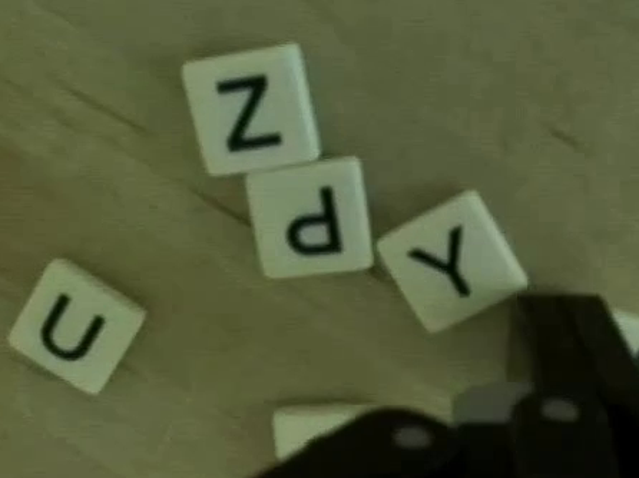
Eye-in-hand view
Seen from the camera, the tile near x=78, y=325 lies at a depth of 180 millimeters.
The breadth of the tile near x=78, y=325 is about 19 millimeters.
